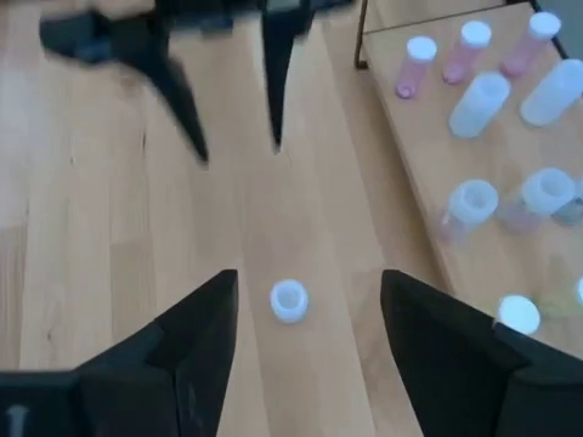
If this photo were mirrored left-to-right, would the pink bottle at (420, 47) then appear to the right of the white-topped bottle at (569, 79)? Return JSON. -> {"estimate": "yes"}
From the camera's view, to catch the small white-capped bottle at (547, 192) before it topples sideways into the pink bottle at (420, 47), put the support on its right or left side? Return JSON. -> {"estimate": "left"}
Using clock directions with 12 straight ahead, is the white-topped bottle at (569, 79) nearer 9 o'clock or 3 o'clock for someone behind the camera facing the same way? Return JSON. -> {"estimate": "3 o'clock"}
